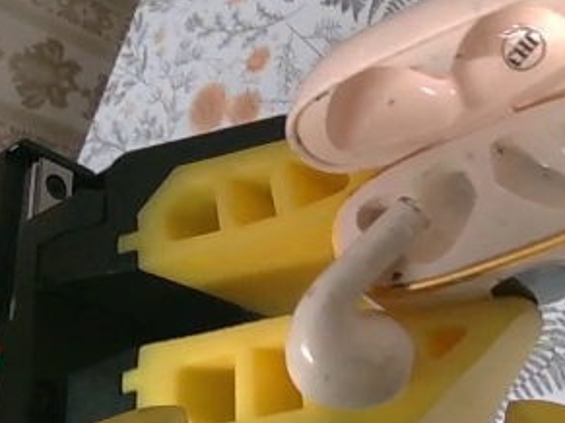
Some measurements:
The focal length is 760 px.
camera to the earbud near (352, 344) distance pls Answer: around 107 mm
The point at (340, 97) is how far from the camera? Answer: around 116 mm
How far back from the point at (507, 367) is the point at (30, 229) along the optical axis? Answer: around 32 mm
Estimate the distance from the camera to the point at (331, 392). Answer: around 108 mm
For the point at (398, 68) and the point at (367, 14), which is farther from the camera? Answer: the point at (367, 14)
